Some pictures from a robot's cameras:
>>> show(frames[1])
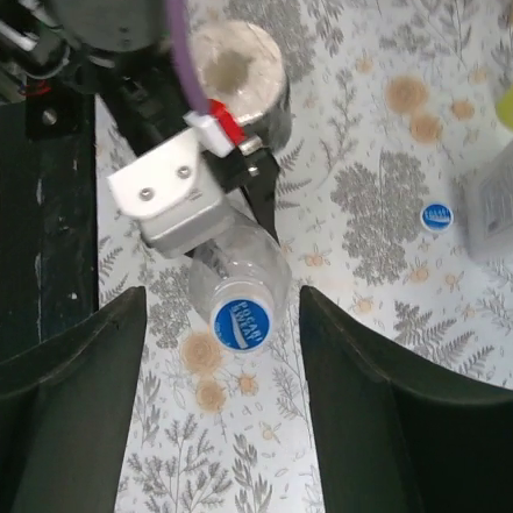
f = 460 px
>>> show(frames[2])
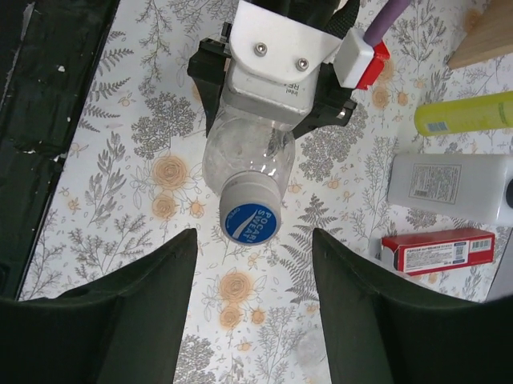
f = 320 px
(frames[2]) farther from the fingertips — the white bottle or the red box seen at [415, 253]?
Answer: the red box
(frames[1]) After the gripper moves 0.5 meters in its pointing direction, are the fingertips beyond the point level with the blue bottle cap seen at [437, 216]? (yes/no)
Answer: yes
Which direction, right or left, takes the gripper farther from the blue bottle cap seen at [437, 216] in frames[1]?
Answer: left
